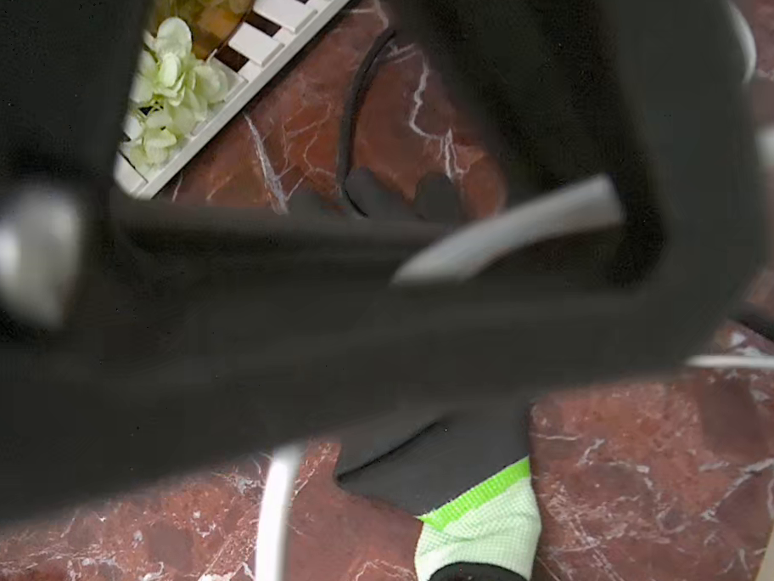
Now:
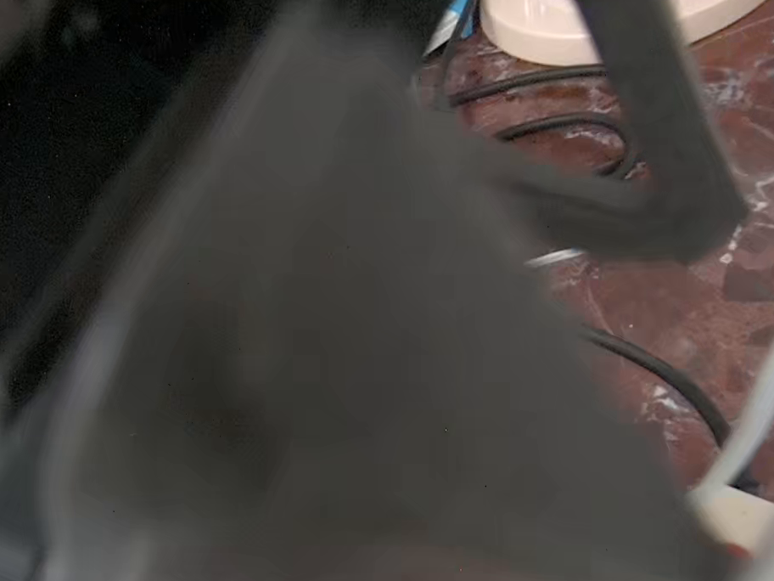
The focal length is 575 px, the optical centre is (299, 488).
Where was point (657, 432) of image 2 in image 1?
[741, 393]
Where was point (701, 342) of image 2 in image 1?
out of view
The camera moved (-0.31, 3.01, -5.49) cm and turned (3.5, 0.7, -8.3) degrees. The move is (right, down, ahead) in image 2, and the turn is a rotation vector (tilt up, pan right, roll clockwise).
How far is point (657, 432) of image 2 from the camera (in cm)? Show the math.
Match in image 1: (741, 393)
Lens distortion: small
Without the rotation = (741, 393) rotated by (-3.5, -0.7, 8.3) degrees = (734, 493)
Disparity in x = 734 - 657 = 77 px
Pixels from centre = 734 - 299 = 435 px
Depth = (focal length × move right - pixels from centre × move ahead) / disparity = (575 × (-0.31) - 435 × (-5.49)) / 77 = (-178.25 - (-2388.15)) / 77 = 2209.9 / 77 = 28.7 cm
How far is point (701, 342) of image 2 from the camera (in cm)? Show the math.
Match in image 1: out of view, so can't triangulate
Depth by eye ≈ 29.8 cm
